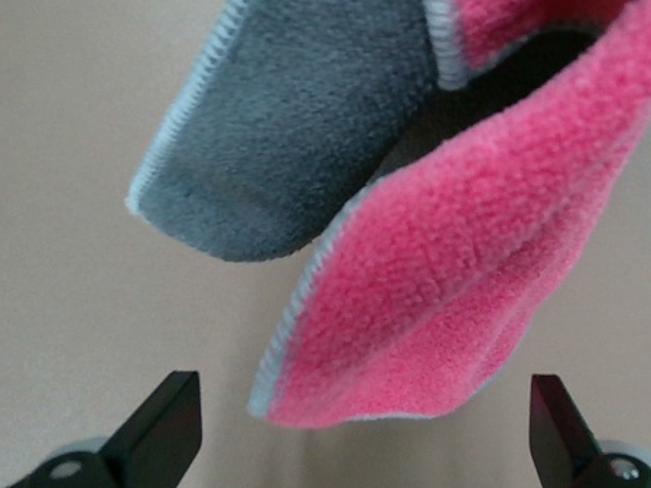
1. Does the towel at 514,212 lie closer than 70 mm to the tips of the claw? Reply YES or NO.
NO
